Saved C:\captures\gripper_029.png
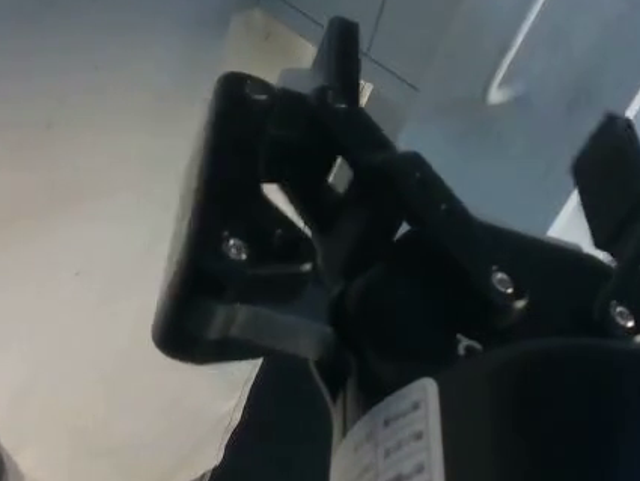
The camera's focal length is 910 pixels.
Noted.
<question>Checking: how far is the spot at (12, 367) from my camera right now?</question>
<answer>about 69.6 cm</answer>
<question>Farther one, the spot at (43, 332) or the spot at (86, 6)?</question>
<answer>the spot at (43, 332)</answer>
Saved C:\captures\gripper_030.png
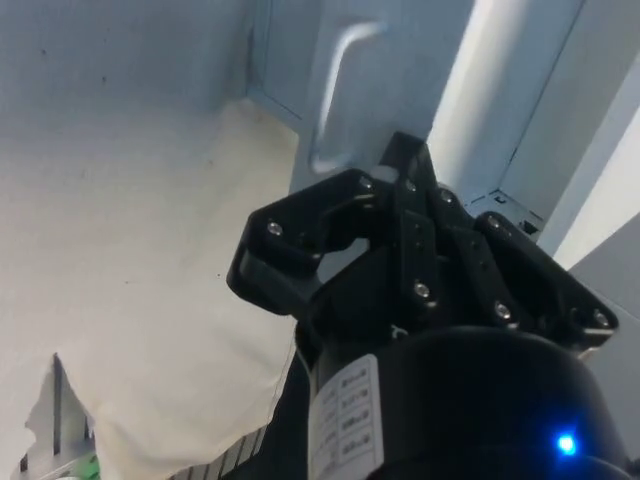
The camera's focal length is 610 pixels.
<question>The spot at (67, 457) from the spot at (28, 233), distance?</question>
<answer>about 36.7 cm</answer>
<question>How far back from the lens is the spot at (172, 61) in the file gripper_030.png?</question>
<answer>about 53.3 cm</answer>
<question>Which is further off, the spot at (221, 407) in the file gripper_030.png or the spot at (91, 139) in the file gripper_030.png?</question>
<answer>the spot at (221, 407) in the file gripper_030.png</answer>
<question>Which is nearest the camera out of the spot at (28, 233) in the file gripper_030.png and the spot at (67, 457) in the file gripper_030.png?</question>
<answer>the spot at (28, 233) in the file gripper_030.png</answer>
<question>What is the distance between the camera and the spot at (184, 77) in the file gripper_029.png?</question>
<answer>about 63.8 cm</answer>
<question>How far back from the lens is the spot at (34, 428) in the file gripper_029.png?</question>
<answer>about 78.1 cm</answer>
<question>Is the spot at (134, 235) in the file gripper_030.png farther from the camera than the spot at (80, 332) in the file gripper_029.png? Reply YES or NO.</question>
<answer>NO</answer>
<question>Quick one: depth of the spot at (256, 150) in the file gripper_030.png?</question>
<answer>about 67.8 cm</answer>
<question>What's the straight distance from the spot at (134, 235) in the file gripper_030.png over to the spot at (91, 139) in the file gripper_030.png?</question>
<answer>about 13.0 cm</answer>
